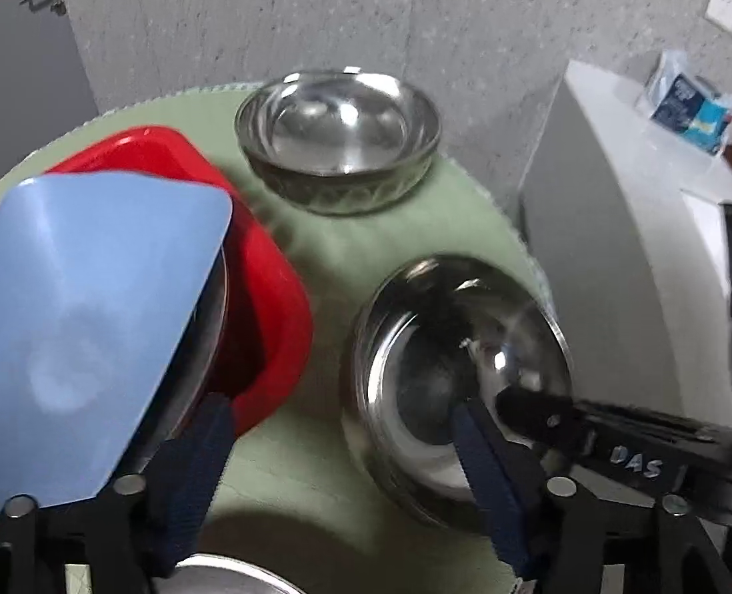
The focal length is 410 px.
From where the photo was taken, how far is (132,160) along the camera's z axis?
0.28 m

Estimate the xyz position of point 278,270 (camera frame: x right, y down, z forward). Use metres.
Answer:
(-0.048, -0.015, 0.227)

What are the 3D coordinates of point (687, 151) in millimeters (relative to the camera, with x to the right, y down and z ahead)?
(583, -260, 552)

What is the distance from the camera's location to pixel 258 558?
7.69 inches

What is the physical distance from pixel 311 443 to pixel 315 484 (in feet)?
0.09

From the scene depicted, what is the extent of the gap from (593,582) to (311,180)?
28.1 centimetres

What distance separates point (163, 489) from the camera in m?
0.07

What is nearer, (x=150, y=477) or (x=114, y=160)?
(x=150, y=477)

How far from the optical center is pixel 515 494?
71mm

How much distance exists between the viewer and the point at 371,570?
198 mm

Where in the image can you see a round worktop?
(315,245)

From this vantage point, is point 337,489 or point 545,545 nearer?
point 545,545

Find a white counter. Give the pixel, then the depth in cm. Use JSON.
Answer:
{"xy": [669, 178], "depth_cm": 53.2}

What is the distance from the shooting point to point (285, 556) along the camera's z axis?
19.7 cm

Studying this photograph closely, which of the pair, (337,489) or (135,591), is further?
(337,489)

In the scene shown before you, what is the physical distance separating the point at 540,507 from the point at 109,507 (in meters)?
0.08

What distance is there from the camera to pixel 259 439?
235 mm

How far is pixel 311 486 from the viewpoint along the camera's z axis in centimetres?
22.1
